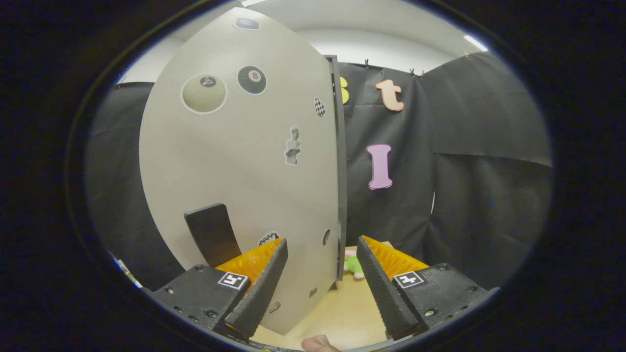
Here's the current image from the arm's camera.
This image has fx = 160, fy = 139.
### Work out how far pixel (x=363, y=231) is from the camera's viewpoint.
104.8 centimeters

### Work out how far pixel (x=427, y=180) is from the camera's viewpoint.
96.3 centimeters

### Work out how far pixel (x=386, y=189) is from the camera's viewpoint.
99.7 centimeters

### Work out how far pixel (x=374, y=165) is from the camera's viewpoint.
96.4 centimeters

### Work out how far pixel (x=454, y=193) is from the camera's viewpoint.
76.1 centimeters

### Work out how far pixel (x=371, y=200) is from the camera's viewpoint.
100.8 centimeters

